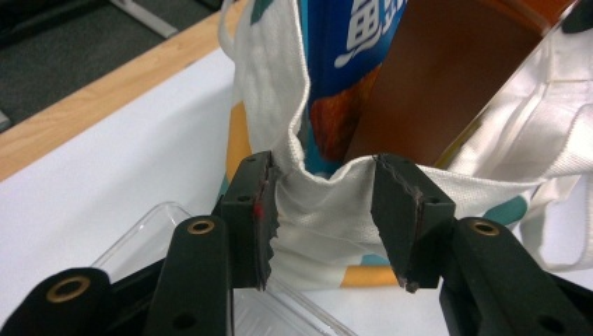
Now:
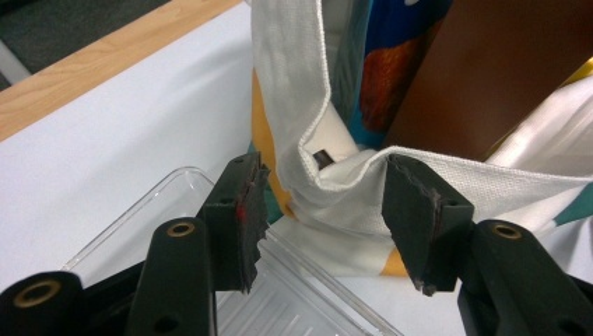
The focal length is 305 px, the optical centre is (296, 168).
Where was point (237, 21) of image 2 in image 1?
[210, 68]
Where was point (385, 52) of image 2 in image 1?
[327, 100]
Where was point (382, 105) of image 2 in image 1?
[333, 140]
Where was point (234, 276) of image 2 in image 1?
on the gripper
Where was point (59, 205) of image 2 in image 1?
[48, 243]
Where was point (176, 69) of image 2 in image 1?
[156, 113]
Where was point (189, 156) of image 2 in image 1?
[169, 191]
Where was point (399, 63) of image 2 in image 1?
[340, 107]
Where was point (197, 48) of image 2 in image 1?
[174, 94]
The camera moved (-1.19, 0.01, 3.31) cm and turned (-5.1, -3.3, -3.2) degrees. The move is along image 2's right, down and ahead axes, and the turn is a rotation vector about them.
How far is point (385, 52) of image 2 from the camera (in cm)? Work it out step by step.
In image 1: (327, 100)
Lens distortion: small
Without the rotation = (327, 100) rotated by (5.1, 3.3, 3.2) degrees = (351, 73)
Disparity in x = 351 − 385 = -34 px
Pixels from centre = 351 − 296 = 55 px
Depth = (focal length × move right − pixels from centre × move ahead) / disparity = (305 × (-1.19) − 55 × 3.31) / (-34) = (-362.95 − 182.05) / (-34) = -545 / (-34) = 16.0 cm
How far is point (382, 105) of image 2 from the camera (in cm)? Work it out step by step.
In image 1: (333, 140)
Lens distortion: small
Without the rotation = (333, 140) rotated by (5.1, 3.3, 3.2) degrees = (354, 115)
Disparity in x = 354 − 382 = -28 px
Pixels from centre = 354 − 296 = 58 px
Depth = (focal length × move right − pixels from centre × move ahead) / disparity = (305 × (-1.19) − 58 × 3.31) / (-28) = (-362.95 − 191.98) / (-28) = -554.93 / (-28) = 19.8 cm
